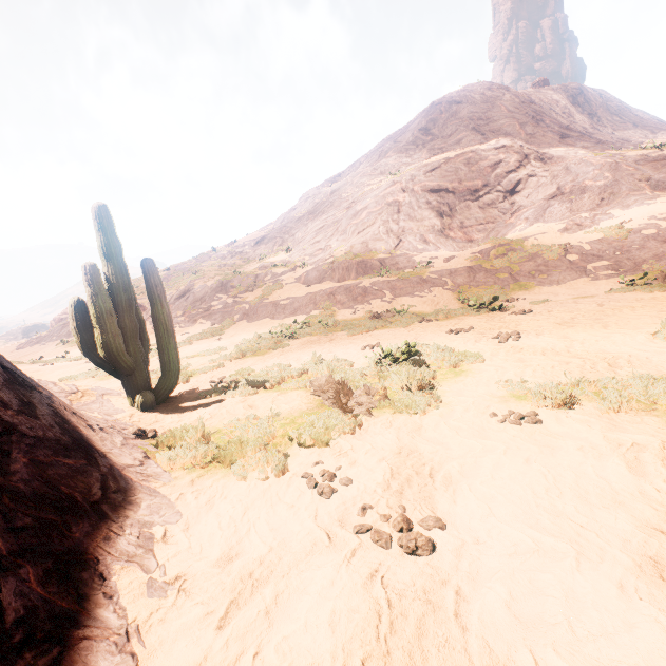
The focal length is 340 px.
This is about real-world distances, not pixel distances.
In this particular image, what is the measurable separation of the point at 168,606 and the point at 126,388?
217 inches

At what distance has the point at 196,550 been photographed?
106 inches

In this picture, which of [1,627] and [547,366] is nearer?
[1,627]

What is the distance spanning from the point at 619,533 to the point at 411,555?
57.1 inches

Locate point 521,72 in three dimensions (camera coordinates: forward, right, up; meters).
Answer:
(71.43, 40.13, 55.39)

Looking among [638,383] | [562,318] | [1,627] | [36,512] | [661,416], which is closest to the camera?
[1,627]

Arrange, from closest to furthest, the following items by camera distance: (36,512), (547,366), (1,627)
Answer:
(1,627), (36,512), (547,366)

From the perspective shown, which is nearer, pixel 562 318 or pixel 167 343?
pixel 167 343

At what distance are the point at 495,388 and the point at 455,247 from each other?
1903 cm

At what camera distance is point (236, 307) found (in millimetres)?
22674

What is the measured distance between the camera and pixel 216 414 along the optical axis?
5.81 metres

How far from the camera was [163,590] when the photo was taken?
231cm

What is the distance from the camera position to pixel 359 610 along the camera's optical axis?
1.98m

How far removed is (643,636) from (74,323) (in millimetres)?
8181

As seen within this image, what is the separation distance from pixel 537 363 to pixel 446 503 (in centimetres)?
432

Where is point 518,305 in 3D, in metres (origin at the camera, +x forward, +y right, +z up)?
(12.47, 6.87, 1.02)

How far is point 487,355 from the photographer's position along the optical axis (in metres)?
7.01

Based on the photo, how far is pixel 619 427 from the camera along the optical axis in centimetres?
365

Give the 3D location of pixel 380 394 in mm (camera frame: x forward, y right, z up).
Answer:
(5543, 779, -1004)

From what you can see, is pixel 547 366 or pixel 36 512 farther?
pixel 547 366

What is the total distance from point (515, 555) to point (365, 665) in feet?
3.73

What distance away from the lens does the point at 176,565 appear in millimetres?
2535

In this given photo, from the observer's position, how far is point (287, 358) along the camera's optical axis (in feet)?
33.2
